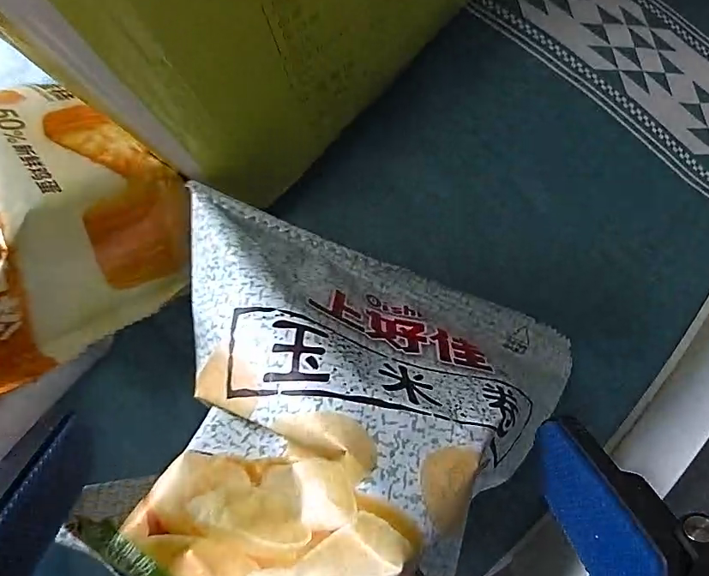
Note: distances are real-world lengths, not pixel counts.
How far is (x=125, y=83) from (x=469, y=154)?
0.393 feet

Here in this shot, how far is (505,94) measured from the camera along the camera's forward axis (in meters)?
0.180

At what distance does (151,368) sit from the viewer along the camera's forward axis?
6.78 inches

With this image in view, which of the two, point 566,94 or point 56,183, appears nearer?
point 56,183

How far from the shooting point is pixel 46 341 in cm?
12.0

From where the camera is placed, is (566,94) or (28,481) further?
(566,94)

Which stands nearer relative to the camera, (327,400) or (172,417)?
(327,400)

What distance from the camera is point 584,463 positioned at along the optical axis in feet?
0.292

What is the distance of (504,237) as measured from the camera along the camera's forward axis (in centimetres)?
17.0

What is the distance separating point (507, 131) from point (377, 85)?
0.049 meters

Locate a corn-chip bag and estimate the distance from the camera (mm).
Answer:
[341,428], 87 mm

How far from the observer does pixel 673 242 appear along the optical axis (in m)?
0.165

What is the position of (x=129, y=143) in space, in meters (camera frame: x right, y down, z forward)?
(-0.062, -0.040, 0.132)

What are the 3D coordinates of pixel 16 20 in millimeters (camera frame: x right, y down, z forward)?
(-65, -52, 77)

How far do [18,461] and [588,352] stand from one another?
160 millimetres

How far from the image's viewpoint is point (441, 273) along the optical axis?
0.170m

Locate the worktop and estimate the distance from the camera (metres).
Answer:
(573, 188), 0.171 metres

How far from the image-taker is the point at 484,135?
0.582ft

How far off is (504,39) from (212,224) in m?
0.145
